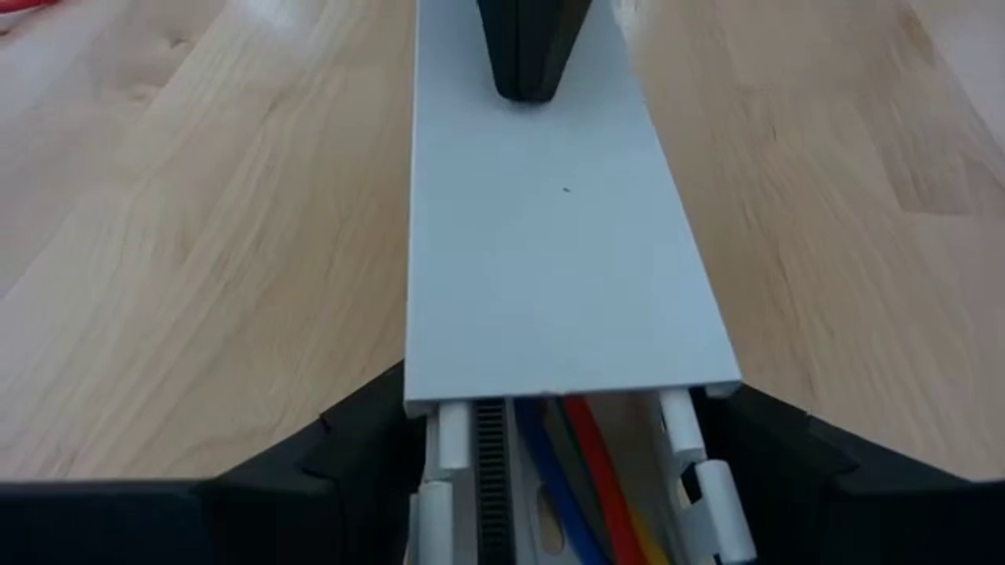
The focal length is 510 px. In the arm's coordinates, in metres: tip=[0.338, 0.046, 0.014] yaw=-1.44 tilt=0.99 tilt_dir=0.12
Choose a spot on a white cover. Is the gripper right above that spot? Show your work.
White cover: at (556, 236)
Spot straight below the gripper: (553, 375)
Offset right in the picture ≈ -0.002 m
Offset up in the picture ≈ 0.011 m
Picture right, in the arm's axes = (cos(yaw), sin(yaw)) = (cos(-1.44), sin(-1.44)) = (0.130, -0.991)
Picture up, in the arm's axes = (-sin(yaw), cos(yaw)) = (0.991, 0.130)
Move = offset right × picture right + offset up × picture up = -0.002 × (0.130, -0.991) + 0.011 × (0.991, 0.130) = (0.011, 0.003) m
Goal = tip + move = (0.338, 0.046) + (0.011, 0.003) = (0.349, 0.049) m
Length of the move = √(0.011² + 0.003²) = 0.011 m
Lined up (within 0.02 m)? 0.011 < 0.02, so yes
